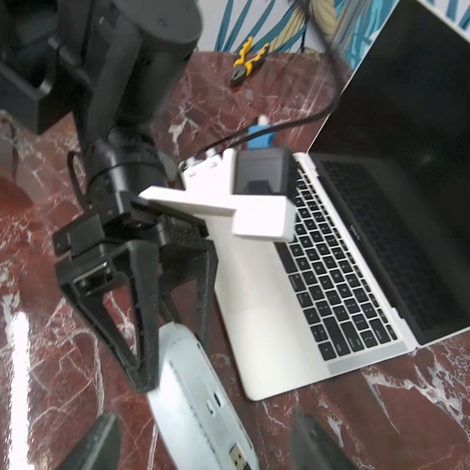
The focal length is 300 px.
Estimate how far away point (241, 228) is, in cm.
16.2
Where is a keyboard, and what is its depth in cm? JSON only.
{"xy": [345, 316], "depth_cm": 34.6}
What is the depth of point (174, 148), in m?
0.45
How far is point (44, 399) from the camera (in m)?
0.27
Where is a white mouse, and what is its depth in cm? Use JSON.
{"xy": [204, 437], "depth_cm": 16.5}
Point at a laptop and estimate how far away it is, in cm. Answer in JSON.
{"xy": [465, 204], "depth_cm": 27.9}
